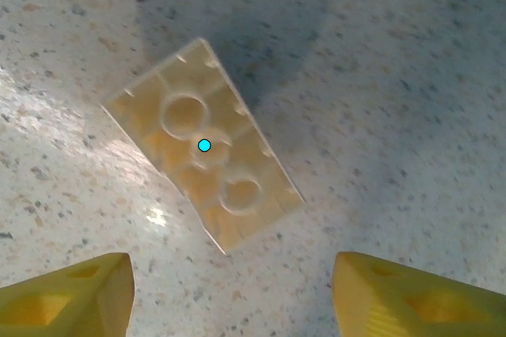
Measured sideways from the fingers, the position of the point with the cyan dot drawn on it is 0.8cm left.
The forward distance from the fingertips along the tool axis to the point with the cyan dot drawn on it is 2.9cm.
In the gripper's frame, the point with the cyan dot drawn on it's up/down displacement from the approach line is 1.9cm up.
